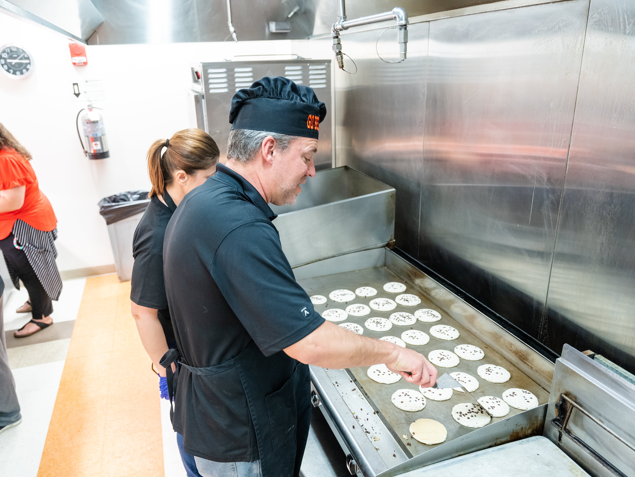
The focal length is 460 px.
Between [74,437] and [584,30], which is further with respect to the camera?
[74,437]

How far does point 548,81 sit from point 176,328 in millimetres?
1546

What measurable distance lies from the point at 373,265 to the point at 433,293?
0.49 metres

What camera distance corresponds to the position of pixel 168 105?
177 inches

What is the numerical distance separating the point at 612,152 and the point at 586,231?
286 millimetres

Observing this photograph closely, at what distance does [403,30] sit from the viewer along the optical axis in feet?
6.24

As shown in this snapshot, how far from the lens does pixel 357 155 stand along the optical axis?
11.0 feet

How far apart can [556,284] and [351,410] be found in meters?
0.92

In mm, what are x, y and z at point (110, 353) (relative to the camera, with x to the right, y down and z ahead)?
(-1559, 860, 3417)

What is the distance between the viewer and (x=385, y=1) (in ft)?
8.47

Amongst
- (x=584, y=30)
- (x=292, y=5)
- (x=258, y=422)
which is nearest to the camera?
(x=258, y=422)

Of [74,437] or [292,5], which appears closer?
[74,437]

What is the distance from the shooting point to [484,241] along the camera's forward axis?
2.14 metres

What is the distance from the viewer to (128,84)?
434 centimetres

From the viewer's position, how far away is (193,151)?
67.2 inches

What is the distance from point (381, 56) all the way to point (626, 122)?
1.67 m

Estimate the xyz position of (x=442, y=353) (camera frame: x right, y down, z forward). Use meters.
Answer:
(0.50, 0.46, 1.86)

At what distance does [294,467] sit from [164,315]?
731 mm

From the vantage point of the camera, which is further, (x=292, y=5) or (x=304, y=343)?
(x=292, y=5)

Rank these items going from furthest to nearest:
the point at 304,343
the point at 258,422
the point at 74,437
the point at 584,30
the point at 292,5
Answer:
the point at 292,5 → the point at 74,437 → the point at 584,30 → the point at 258,422 → the point at 304,343

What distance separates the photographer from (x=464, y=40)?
209 centimetres

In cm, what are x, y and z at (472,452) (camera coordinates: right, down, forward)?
(43, 60, 129)

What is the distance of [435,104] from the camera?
2378mm
